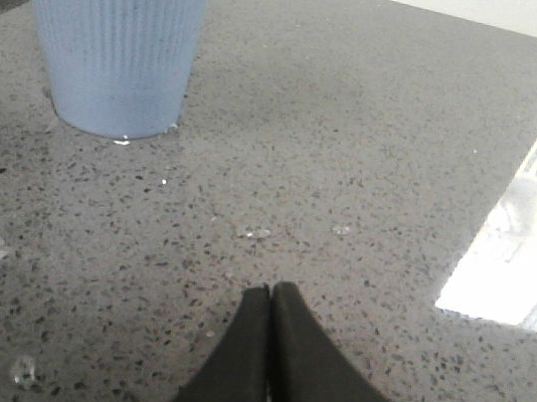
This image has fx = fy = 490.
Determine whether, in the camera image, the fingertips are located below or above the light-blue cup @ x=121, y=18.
Below.
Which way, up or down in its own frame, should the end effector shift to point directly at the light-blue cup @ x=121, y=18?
Up.
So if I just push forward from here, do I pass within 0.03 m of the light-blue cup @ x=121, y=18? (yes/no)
no
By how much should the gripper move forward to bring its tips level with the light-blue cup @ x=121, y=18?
Approx. 3.6 in.
